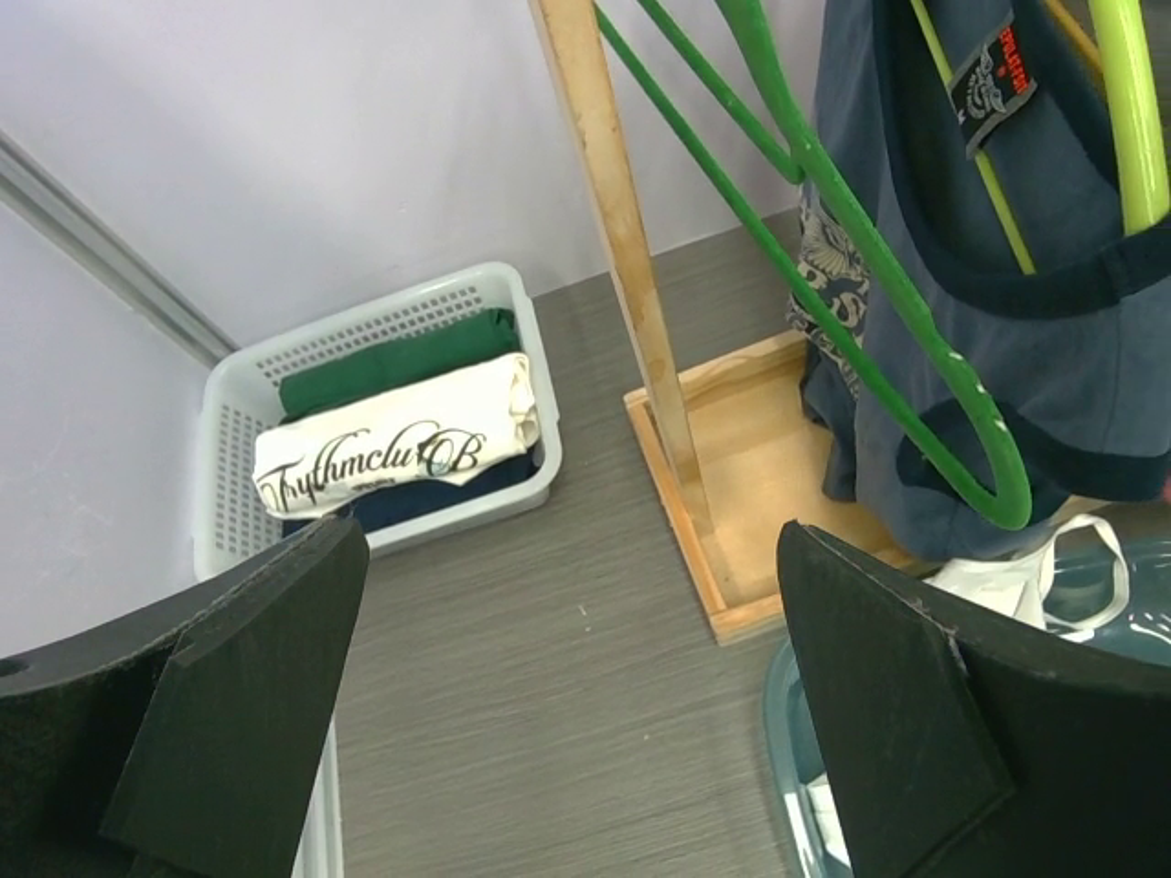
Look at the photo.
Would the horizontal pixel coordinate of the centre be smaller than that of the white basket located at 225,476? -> No.
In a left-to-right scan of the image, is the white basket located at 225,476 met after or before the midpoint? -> Before.
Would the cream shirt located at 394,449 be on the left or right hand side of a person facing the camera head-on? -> Right.
